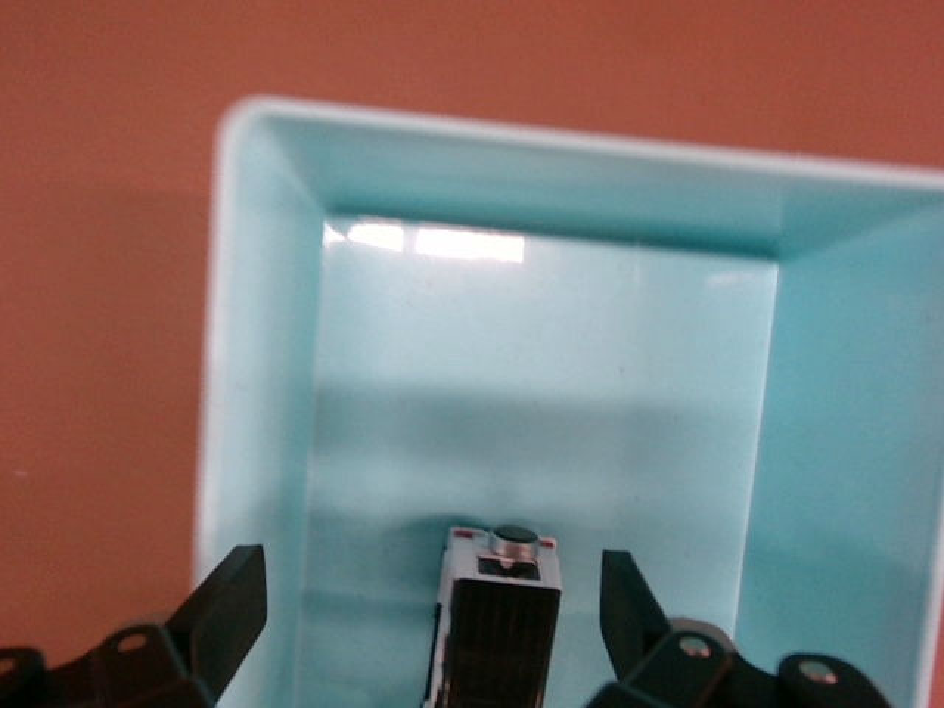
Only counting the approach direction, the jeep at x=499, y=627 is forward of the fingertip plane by 0.06m.
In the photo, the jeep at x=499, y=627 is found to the right of the gripper.
